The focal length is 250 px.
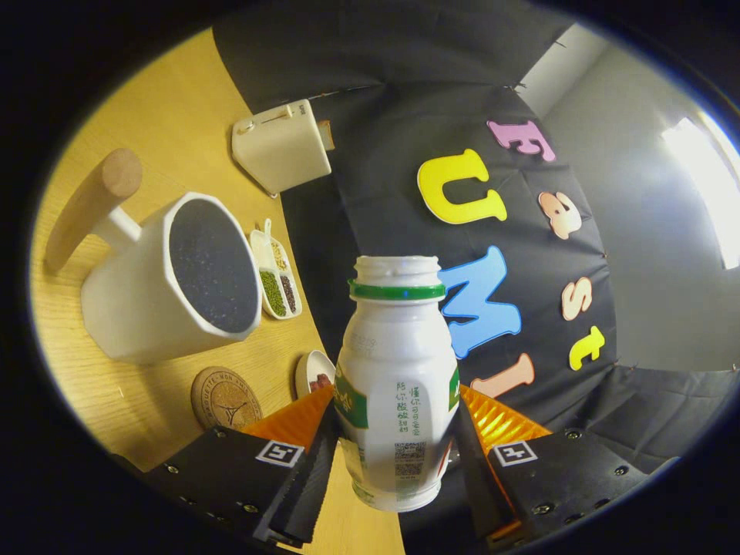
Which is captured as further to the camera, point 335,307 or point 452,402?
point 335,307

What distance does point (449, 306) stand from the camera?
76.4 cm

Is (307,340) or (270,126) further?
(307,340)

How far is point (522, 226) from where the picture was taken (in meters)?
0.809

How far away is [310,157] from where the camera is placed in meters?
0.444

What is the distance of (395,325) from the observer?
0.095 meters

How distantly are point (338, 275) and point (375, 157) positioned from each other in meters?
0.506

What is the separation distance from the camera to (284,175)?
1.554ft

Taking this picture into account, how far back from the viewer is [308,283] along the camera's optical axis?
0.764m

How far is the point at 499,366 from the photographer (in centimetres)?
74.9

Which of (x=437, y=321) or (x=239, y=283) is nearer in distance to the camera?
(x=437, y=321)

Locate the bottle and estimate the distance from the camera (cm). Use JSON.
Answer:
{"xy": [395, 385], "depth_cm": 8.9}

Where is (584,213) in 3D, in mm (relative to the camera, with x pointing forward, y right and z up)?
(835, 992, 371)

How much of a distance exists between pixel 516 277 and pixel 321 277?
2.165 ft

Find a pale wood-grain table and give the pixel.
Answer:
[156, 100]

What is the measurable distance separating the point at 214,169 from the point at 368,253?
544 millimetres

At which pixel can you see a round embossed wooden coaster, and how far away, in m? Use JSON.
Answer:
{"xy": [226, 398], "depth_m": 0.167}

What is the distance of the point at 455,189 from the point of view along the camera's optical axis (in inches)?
32.31

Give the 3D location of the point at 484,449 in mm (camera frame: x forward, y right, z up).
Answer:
(65, 40, -73)

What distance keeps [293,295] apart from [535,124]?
151.4 centimetres
